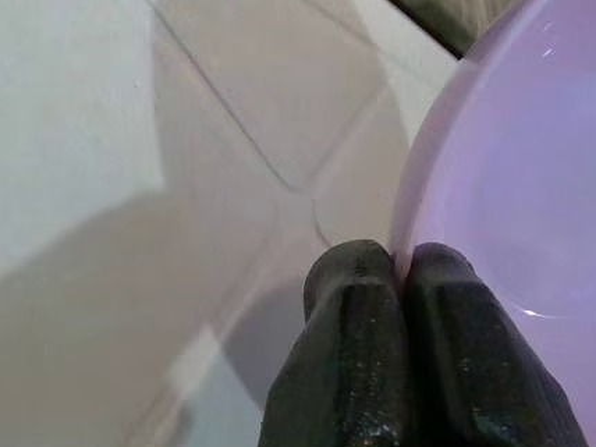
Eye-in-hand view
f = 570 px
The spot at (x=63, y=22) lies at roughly 11.6 centimeters from the camera.
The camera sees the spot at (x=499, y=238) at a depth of 13.4 centimeters.
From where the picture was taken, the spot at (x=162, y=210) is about 12.3 centimeters away.
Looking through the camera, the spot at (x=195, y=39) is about 14.2 centimeters away.
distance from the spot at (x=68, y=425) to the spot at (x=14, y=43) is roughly 6.9 centimeters
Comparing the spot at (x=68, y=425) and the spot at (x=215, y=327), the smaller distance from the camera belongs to the spot at (x=68, y=425).
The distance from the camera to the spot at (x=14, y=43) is 10.7 centimeters.
